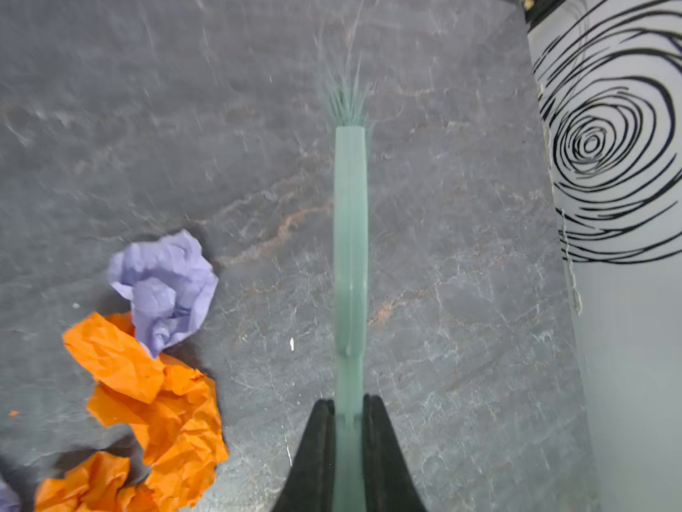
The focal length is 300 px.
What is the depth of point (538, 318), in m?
0.34
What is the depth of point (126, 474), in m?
0.18
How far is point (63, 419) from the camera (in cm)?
18.5
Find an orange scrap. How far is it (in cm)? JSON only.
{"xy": [154, 394], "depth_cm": 19.2}
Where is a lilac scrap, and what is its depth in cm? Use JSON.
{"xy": [160, 273], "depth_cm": 21.0}
